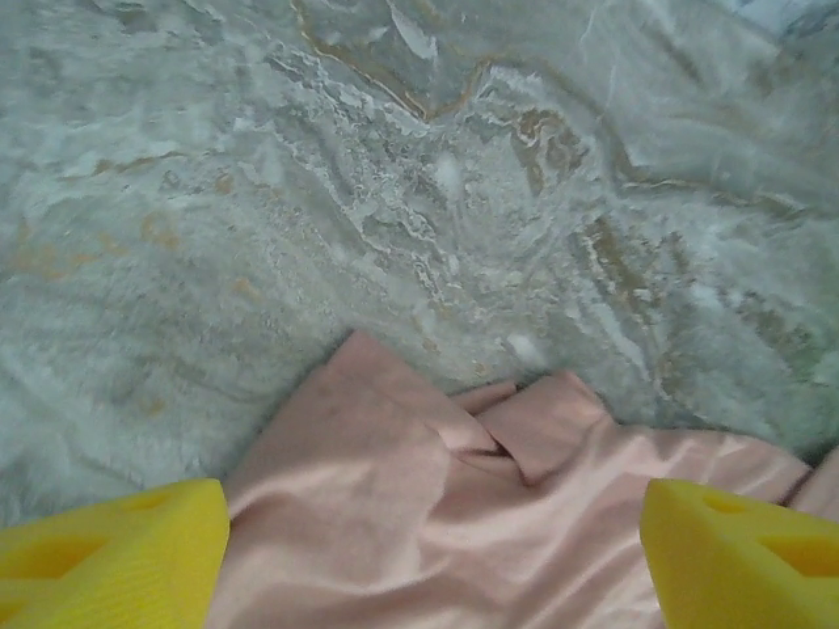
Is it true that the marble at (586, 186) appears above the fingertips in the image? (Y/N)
Y.
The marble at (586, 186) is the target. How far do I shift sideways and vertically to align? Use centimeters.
Right: 9.3 cm, then up: 0.8 cm.
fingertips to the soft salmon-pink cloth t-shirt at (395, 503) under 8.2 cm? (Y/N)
N.
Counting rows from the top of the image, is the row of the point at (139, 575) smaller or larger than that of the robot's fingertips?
Larger.
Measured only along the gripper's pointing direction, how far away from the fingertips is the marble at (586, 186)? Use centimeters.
24.6 cm.
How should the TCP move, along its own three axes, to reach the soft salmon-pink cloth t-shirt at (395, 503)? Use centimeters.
Left: 1.6 cm, then down: 10.4 cm, then forward: 10.2 cm.
